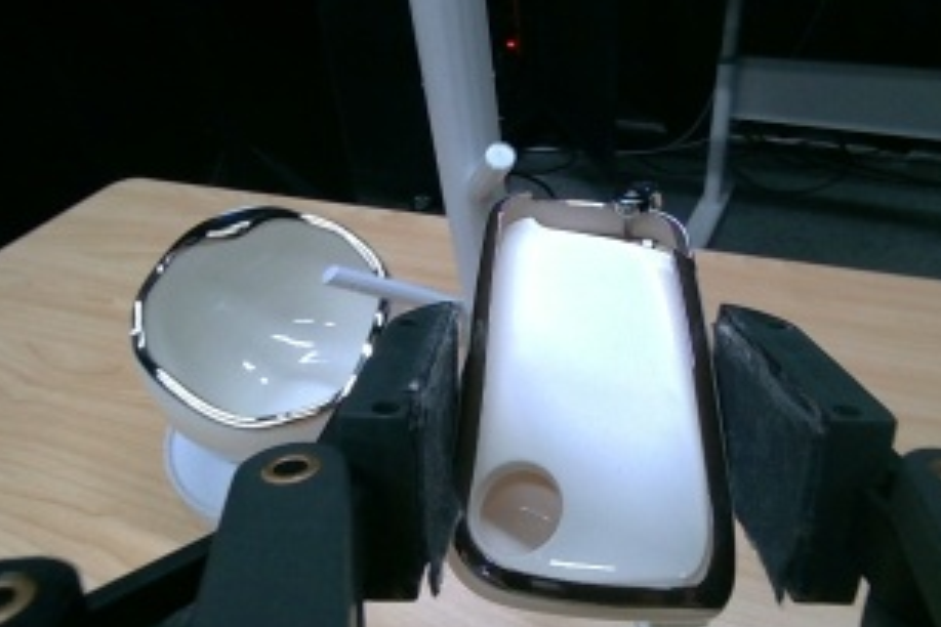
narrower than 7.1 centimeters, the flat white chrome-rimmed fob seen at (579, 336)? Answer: Yes
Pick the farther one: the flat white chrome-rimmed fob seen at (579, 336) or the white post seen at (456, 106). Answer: white post
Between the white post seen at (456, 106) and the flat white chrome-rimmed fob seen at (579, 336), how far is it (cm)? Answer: 11.2
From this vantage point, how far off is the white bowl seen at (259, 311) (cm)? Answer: 38.4
